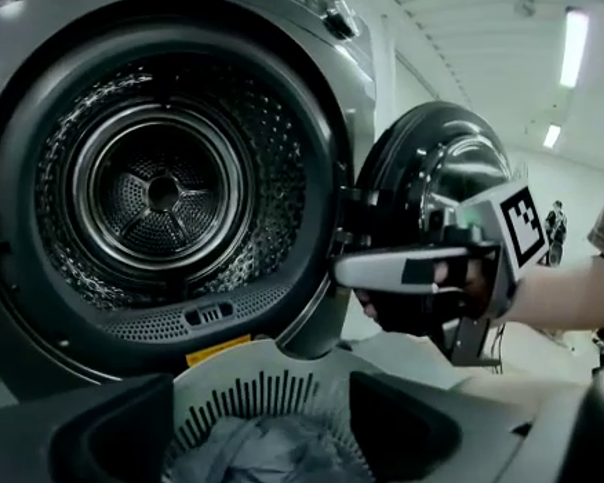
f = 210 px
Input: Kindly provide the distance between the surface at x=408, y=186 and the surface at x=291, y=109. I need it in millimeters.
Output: 199 mm
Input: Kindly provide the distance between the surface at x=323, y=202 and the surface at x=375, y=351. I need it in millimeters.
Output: 646 mm
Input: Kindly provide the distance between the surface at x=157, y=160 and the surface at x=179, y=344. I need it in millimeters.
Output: 550 mm
